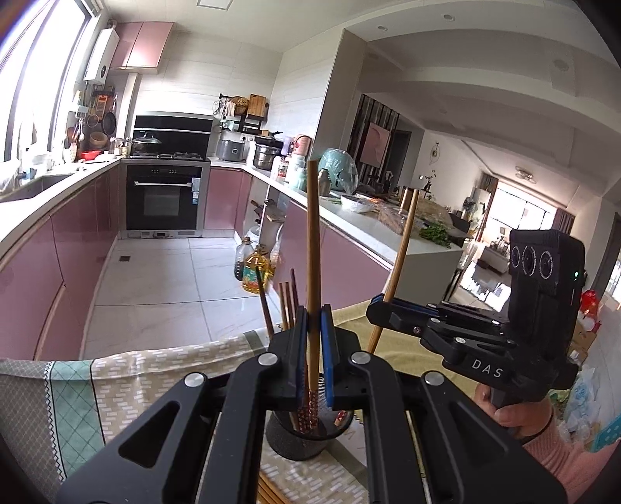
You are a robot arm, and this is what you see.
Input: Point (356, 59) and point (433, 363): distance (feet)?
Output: 7.1 feet
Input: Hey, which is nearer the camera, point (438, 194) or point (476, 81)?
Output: point (476, 81)
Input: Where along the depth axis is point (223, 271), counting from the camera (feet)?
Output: 6.2 feet
